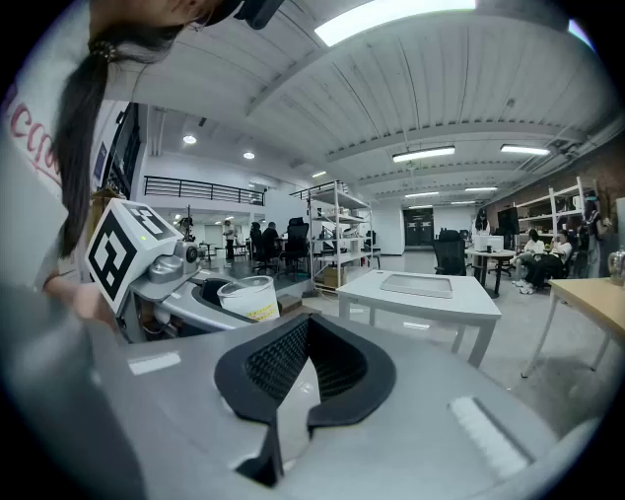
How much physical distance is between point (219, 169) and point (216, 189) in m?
0.96

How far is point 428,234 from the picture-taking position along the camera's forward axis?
5.34m

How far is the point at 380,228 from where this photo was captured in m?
5.92

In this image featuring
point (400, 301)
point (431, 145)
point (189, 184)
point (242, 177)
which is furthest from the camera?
point (242, 177)

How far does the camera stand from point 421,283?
646 mm

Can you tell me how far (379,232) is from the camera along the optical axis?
19.538ft

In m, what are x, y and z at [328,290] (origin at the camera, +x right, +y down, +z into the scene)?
(0.259, 0.648, 2.324)

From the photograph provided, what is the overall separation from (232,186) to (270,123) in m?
5.41

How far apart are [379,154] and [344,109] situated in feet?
4.80

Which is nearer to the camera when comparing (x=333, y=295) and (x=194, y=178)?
(x=333, y=295)

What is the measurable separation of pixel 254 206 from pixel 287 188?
2016 mm

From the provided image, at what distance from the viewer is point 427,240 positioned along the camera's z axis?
17.704ft

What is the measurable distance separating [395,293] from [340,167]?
11.081 ft

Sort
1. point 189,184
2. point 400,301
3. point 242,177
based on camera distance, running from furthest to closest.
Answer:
point 242,177 > point 189,184 > point 400,301

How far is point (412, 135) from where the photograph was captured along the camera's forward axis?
167.0 cm

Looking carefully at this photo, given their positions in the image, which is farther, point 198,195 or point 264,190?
point 264,190

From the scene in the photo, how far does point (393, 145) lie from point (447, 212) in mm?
5029

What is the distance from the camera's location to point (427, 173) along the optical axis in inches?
113.94

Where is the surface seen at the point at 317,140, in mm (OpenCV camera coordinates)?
(90, -1886, 2208)

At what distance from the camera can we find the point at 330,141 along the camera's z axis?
7.320ft

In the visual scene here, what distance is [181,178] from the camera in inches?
174.89

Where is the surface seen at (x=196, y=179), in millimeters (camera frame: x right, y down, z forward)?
(-4814, -2878, 4900)

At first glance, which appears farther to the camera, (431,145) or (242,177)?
(242,177)
